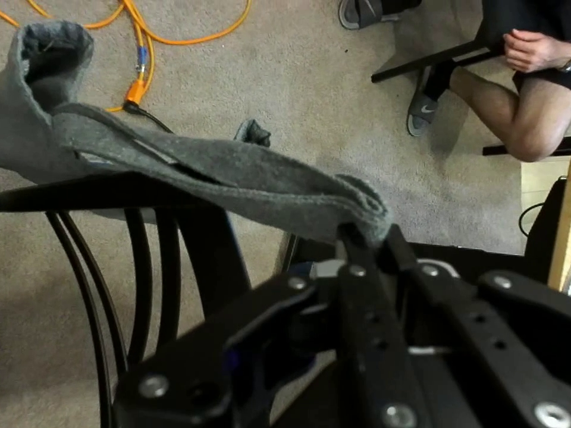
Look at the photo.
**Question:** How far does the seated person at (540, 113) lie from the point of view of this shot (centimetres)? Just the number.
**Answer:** 118.6

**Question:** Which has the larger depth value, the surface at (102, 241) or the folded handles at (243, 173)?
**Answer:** surface at (102, 241)

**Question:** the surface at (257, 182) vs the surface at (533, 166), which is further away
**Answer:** surface at (533, 166)

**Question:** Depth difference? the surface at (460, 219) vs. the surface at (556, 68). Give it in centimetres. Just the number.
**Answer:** 65.5

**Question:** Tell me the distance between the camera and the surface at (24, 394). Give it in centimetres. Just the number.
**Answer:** 95.4

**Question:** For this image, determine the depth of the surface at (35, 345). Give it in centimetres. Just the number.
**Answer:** 96.1

